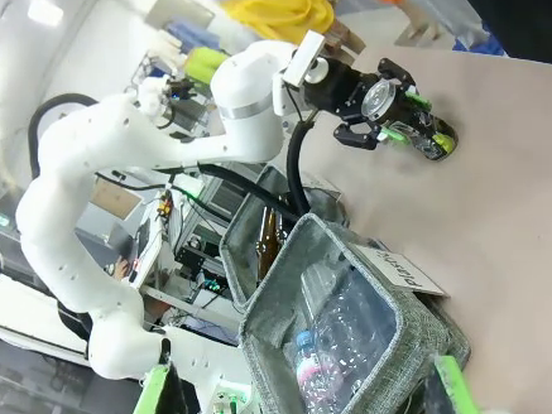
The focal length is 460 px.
Prompt: What is the distance between the camera and point (497, 282) (centimeters)? Just the number.
Response: 42.9

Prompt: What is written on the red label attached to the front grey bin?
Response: The label is white, not red; it says "Plastic".

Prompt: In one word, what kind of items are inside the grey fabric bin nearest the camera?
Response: Bottles

Prompt: Need depth of the black can at (437, 140) from the camera. Report lengths in centimeters. Just the number.
Response: 57.9

Prompt: Quick one: depth of point (243, 123) (centimeters)? Just the number.
Response: 73.4

Prompt: Now find how far the black can at (437, 140) is from point (497, 282). Report lengths in centimeters. Just the number.
Response: 22.3

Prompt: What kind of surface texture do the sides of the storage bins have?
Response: They have a woven, grey fabric-like texture.

